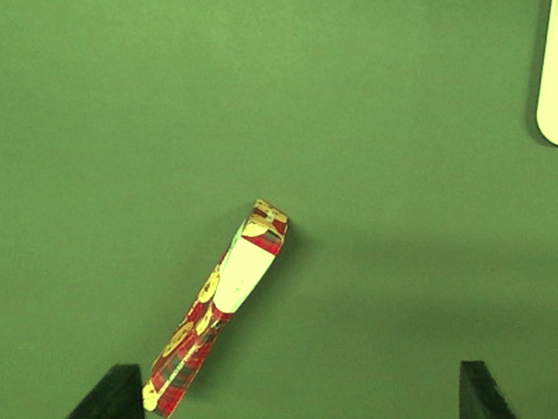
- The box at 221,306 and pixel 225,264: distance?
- 1.8 inches
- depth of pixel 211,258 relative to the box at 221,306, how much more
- 3.5 inches
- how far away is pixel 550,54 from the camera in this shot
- 21.5 inches
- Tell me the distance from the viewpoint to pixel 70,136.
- 24.6 inches
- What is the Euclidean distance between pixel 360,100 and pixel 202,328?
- 11.4 inches
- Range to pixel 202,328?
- 22.2 inches
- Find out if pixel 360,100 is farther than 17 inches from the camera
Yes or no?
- yes
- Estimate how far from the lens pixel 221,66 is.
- 23.2 inches
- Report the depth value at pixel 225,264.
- 22.6 inches
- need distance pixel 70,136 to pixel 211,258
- 8.1 inches
